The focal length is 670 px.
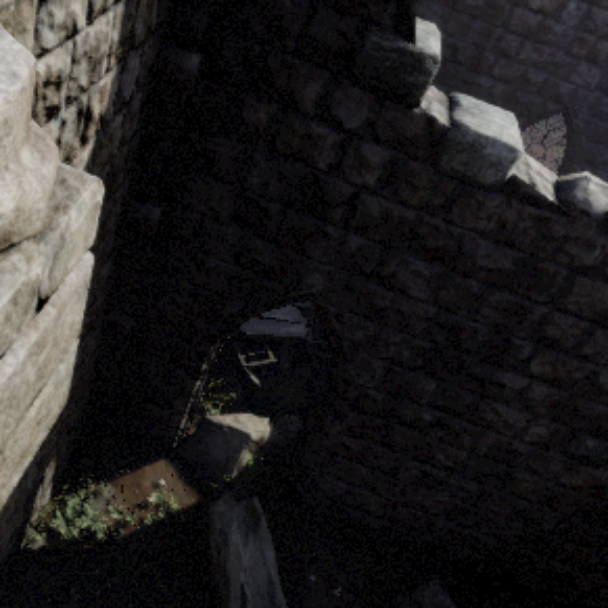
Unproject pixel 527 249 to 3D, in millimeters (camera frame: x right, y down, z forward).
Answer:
(2126, -515, 6907)

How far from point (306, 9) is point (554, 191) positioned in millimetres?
2918

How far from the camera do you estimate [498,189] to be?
6.55 m

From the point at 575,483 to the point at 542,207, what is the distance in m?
4.00

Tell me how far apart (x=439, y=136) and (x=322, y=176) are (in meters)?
1.14

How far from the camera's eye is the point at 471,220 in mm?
6805

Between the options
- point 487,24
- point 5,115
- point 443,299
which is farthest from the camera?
point 487,24

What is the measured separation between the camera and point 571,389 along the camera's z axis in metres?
7.91

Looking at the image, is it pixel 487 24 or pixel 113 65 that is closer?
pixel 113 65

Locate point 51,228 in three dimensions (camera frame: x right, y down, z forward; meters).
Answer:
(-0.79, -0.23, 2.00)

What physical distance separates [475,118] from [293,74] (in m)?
1.72

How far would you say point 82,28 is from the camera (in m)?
3.77

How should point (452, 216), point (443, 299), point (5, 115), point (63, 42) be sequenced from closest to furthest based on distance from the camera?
point (5, 115) → point (63, 42) → point (452, 216) → point (443, 299)

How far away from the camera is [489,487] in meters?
9.10

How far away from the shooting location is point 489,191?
21.5ft

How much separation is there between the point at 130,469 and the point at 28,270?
829cm

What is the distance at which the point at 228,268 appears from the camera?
754 cm

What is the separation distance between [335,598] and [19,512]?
465cm

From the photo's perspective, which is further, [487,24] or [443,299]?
[487,24]

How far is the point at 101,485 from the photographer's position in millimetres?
9019

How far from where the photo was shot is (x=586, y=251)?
22.5 feet

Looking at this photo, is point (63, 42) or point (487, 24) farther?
point (487, 24)

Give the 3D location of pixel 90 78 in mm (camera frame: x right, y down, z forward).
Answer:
(-1396, -1455, 4226)
